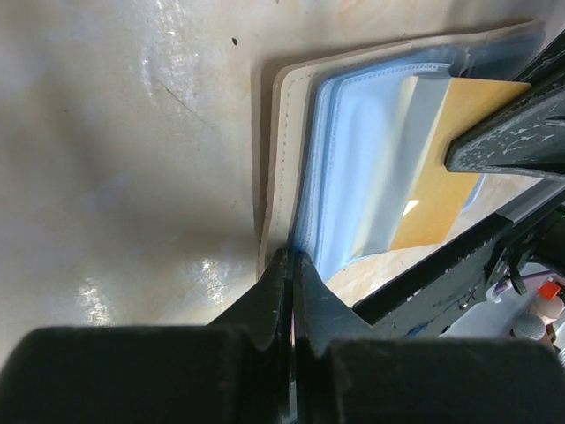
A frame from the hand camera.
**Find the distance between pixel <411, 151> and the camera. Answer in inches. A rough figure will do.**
6in from the camera.

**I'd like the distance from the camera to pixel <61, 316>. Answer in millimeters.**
106mm.

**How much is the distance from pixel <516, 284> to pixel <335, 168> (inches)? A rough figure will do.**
roughly 13in

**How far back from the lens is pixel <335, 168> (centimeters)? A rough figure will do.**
It's about 13cm away.

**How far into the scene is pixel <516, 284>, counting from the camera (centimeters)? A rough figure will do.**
It's roughly 37cm from the lens.

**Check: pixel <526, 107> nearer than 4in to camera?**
no

